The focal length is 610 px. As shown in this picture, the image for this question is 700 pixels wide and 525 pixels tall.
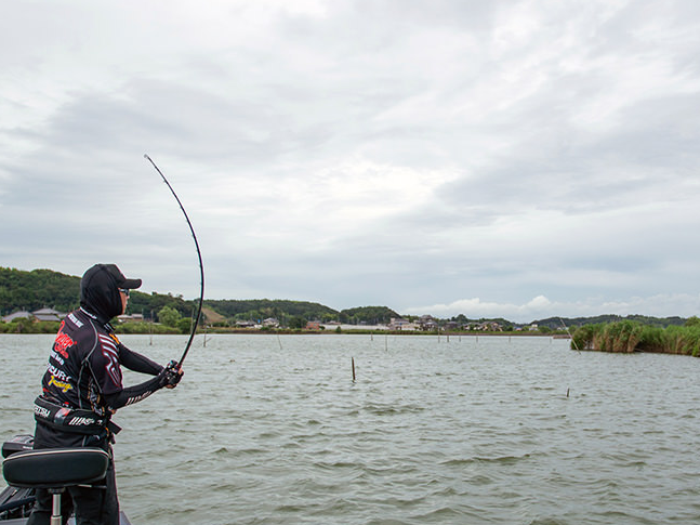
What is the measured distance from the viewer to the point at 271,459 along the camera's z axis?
11160 mm

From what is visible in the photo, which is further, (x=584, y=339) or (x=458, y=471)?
(x=584, y=339)

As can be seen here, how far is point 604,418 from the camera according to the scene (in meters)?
17.1

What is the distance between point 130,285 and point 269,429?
11072 millimetres

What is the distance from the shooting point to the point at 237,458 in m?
11.2

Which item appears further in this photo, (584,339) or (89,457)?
(584,339)

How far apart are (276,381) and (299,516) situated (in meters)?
20.7

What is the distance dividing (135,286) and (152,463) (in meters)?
7.50

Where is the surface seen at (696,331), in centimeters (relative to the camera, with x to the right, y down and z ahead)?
(2719, 566, 5002)

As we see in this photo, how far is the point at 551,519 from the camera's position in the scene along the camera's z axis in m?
8.09

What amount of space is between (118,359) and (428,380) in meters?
27.1

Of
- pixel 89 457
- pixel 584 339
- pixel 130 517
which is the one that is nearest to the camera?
pixel 89 457

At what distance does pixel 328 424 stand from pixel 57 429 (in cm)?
1224

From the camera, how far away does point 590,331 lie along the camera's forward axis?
193 ft

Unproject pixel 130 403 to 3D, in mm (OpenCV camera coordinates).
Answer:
(-1461, 938, 3868)

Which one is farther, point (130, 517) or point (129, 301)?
point (130, 517)

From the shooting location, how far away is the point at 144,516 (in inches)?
298

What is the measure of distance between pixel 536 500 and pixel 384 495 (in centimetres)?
221

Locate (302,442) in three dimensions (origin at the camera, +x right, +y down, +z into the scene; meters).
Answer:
(-1.06, 3.95, 12.97)

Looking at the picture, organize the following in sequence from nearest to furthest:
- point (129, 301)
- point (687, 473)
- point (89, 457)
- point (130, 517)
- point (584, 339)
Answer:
point (89, 457) < point (129, 301) < point (130, 517) < point (687, 473) < point (584, 339)

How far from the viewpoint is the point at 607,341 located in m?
56.3

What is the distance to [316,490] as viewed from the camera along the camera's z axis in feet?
29.7

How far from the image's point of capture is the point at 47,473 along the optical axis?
3109 mm
